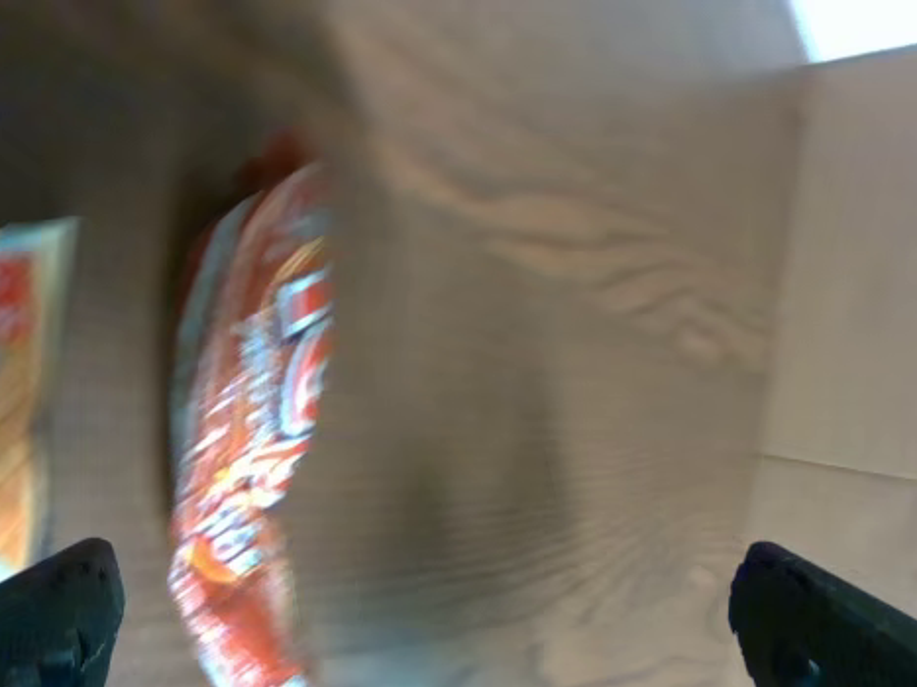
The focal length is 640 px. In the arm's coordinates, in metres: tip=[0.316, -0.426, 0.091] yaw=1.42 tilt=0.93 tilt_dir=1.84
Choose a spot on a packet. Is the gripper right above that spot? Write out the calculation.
Packet: at (252, 411)
Where the gripper would land: (117, 458)
Offset right in the picture ≈ 0.019 m
Offset up in the picture ≈ 0.013 m
Picture right, in the arm's axes = (cos(yaw), sin(yaw)) = (cos(1.42), sin(1.42)) = (0.150, 0.989)
Picture up, in the arm's axes = (-sin(yaw), cos(yaw)) = (-0.989, 0.150)
Move = offset right × picture right + offset up × picture up = 0.019 × (0.150, 0.989) + 0.013 × (-0.989, 0.150) = (-0.010, 0.021) m
New position = tip + move = (0.316, -0.426) + (-0.010, 0.021) = (0.306, -0.405) m
Distance to move = √((-0.010)² + 0.021²) = 0.023 m
Lined up (within 0.02 m)? 0.023 ≥ 0.02, so no
